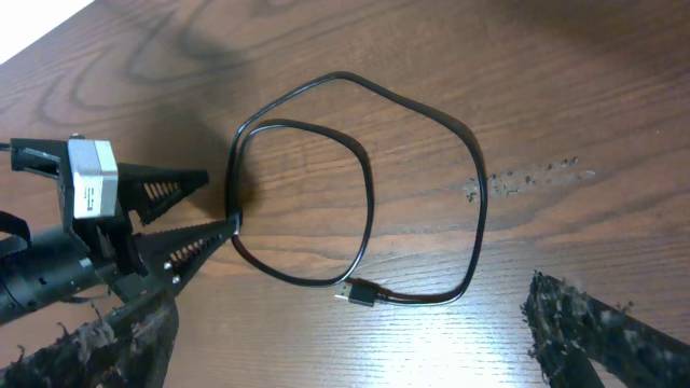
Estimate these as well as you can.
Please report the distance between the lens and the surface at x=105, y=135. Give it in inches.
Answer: 17.1 in, roughly.
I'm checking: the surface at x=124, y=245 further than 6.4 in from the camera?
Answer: yes
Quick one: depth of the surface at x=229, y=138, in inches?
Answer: About 13.8 in.
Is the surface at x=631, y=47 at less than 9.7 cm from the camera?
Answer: no
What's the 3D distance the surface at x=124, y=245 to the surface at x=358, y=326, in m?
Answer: Roughly 0.200 m in a straight line.
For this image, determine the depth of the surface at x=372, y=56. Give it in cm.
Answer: 28.3 cm or so.
